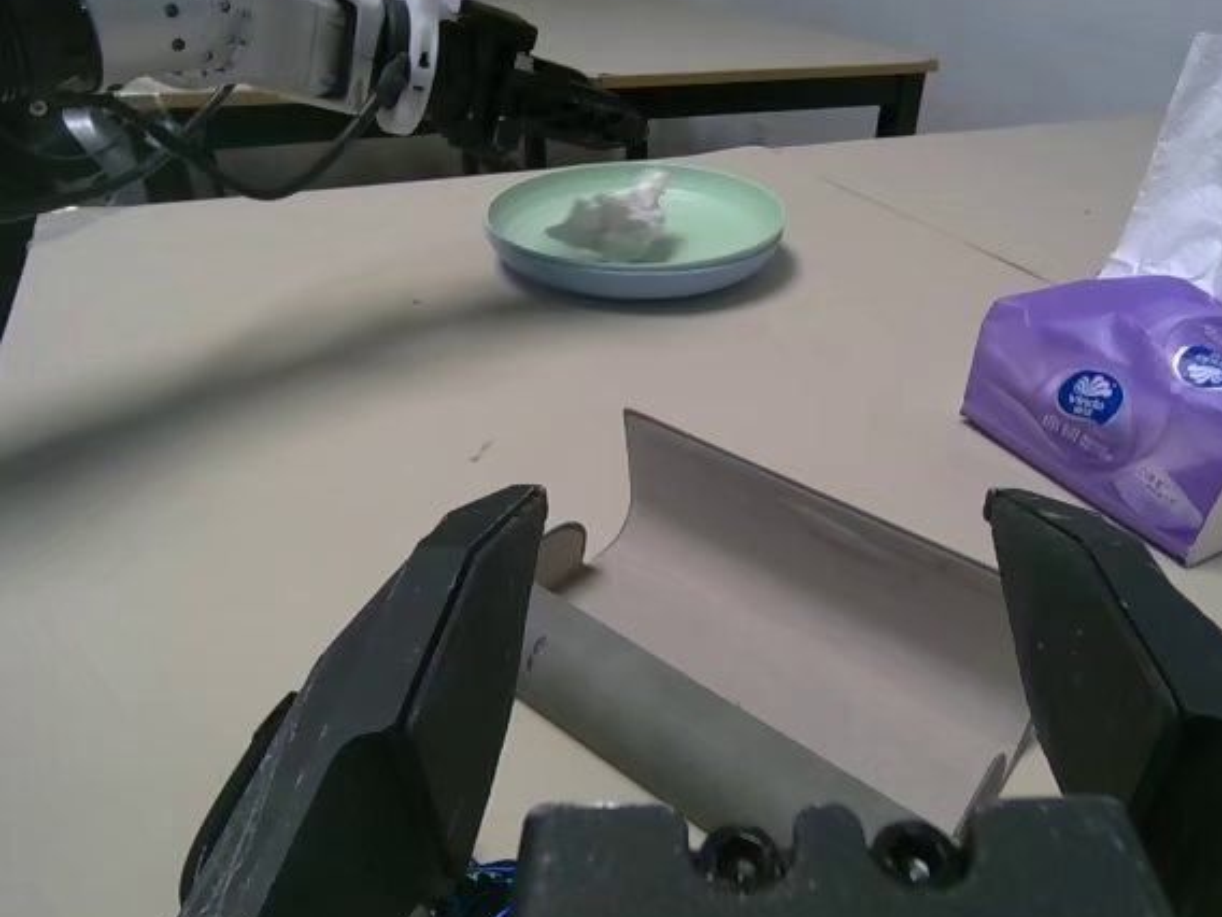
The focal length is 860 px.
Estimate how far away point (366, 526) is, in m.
0.312
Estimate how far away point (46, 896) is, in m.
0.191
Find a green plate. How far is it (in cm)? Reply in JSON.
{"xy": [723, 220], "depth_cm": 59.3}
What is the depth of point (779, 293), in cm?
52.5
